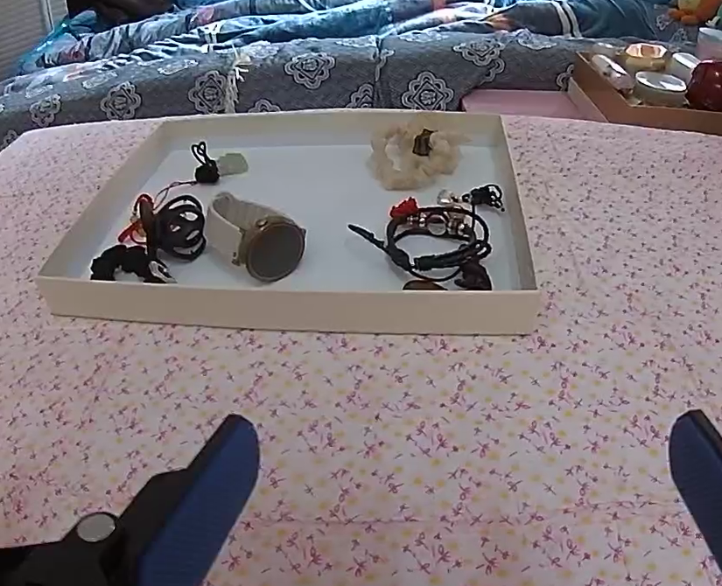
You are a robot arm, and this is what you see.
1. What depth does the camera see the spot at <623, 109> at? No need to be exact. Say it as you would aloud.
Fifty-nine centimetres.
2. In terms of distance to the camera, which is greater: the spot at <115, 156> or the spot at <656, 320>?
The spot at <115, 156>.
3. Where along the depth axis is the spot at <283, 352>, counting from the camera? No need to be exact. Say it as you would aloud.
Thirty-one centimetres.
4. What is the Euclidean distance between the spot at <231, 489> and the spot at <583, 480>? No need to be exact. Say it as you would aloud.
Nineteen centimetres.
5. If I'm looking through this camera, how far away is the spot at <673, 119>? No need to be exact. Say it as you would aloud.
Fifty-seven centimetres.
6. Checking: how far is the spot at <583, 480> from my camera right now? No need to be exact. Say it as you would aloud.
Twenty-three centimetres.
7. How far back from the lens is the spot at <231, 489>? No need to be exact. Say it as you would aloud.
Ten centimetres.
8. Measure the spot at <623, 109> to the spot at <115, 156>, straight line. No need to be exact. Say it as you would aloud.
Sixty centimetres.
